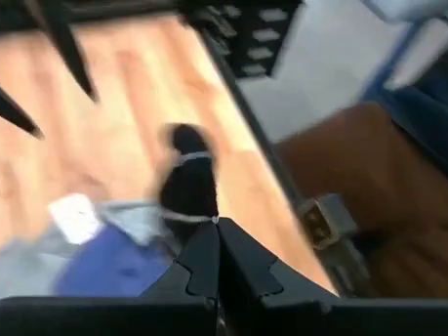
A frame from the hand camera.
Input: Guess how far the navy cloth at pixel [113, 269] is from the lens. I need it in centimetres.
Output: Approximately 29.8 cm
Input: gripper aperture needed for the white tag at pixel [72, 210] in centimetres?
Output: Approximately 4.0 cm
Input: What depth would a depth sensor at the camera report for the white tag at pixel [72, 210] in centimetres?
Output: Approximately 33.5 cm
